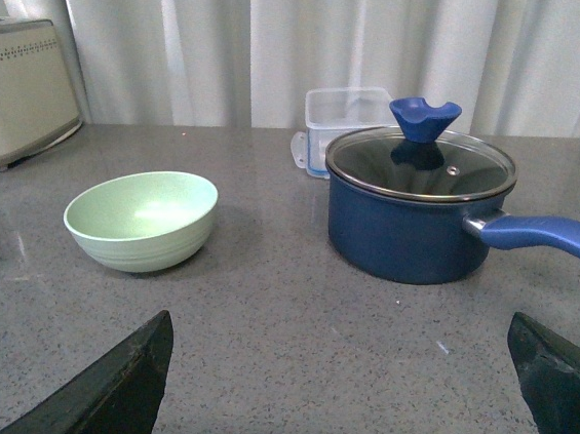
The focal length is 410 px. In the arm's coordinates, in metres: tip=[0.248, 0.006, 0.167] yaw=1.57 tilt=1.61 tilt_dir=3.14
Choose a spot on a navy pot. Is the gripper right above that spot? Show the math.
Navy pot: pixel (412, 221)
Going straight down, the gripper lands: below the image
Offset right in the image ≈ 0.079 m
Offset up in the image ≈ 0.208 m
Image right, in the arm's axes = (cos(yaw), sin(yaw)) = (cos(1.57), sin(1.57)) = (0.001, 1.000)
Image up, in the arm's axes = (-sin(yaw), cos(yaw)) = (-1.000, 0.001)
Move = offset right · image right + offset up · image up = 0.079 · (0.001, 1.000) + 0.208 · (-1.000, 0.001) = (-0.208, 0.079) m
New position = tip + move = (0.248, 0.006) + (-0.208, 0.079) = (0.040, 0.085) m
Distance to move = √((-0.208)² + 0.079²) = 0.222 m
Lined up (within 0.02 m)? 0.222 ≥ 0.02, so no
